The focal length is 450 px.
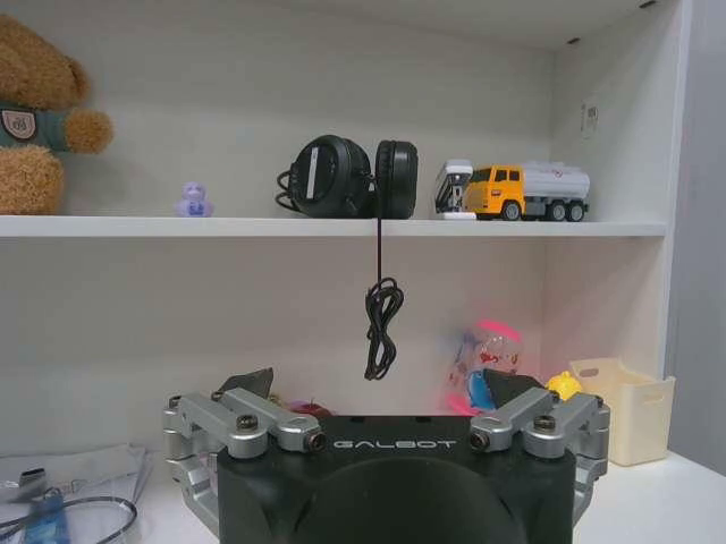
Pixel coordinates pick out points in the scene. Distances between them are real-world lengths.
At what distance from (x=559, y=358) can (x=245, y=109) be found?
2.330 feet

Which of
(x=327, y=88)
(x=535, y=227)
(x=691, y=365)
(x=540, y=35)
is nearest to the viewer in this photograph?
(x=535, y=227)

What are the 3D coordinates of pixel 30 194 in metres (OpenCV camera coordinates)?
(-0.304, -0.076, 0.408)

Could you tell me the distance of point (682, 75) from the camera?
0.625 metres

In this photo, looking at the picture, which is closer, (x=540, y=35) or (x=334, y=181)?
(x=334, y=181)

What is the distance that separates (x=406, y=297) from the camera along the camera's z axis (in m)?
0.774

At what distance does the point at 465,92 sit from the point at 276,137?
349 mm

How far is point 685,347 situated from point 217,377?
1.044 metres

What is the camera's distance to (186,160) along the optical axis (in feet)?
2.097

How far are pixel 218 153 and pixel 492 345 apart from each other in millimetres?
534

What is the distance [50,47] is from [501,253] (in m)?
0.745

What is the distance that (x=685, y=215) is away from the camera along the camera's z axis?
1017mm

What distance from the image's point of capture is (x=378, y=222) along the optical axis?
0.482 m

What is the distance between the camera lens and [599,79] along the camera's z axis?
2.429 feet

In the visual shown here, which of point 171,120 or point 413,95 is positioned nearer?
point 171,120

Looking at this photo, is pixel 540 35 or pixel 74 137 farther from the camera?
pixel 540 35

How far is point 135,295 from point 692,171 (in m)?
1.163

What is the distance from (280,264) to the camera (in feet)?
2.285

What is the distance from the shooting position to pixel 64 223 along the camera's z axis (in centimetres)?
39.1

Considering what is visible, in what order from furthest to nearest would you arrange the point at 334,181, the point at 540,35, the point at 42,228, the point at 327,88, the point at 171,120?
the point at 540,35, the point at 327,88, the point at 171,120, the point at 334,181, the point at 42,228

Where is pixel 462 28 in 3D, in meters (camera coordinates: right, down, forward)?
(0.176, -0.415, 0.736)

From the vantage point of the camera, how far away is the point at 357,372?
759mm

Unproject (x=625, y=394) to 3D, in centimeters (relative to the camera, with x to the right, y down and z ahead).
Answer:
(37.2, 16.5, 60.9)
